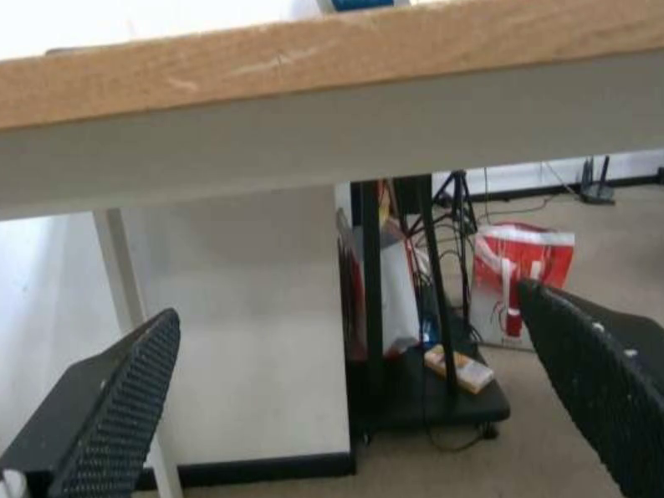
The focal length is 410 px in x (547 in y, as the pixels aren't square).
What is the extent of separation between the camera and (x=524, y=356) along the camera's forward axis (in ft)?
4.523

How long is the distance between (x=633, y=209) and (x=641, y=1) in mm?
2965

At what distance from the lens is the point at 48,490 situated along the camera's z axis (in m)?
0.060

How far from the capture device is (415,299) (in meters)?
1.180

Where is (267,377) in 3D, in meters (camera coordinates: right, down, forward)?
(-0.152, 0.228, 0.944)

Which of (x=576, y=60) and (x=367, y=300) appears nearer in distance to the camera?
(x=576, y=60)

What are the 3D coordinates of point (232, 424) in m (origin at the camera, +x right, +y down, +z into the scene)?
(-0.243, 0.322, 0.970)

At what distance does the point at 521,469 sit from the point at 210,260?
826 mm

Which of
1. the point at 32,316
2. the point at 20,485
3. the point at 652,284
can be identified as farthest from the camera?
the point at 652,284

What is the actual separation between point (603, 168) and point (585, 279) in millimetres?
1363

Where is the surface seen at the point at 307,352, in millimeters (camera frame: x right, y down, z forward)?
(-56, 181, 933)

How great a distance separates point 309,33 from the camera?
0.541 feet

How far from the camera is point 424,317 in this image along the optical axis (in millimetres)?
1432

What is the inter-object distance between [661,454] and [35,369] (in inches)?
45.62

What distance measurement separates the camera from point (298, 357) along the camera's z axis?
36.82 inches

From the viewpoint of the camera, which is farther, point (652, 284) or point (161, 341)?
point (652, 284)

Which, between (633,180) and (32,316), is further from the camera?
(633,180)

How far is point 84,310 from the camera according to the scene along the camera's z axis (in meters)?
0.893

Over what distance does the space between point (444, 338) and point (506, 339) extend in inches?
17.58

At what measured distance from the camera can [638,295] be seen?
65.75 inches

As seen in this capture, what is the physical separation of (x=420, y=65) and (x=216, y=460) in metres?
0.997

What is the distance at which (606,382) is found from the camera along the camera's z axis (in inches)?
3.37

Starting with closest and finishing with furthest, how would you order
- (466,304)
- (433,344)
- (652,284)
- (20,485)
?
(20,485) < (433,344) < (466,304) < (652,284)
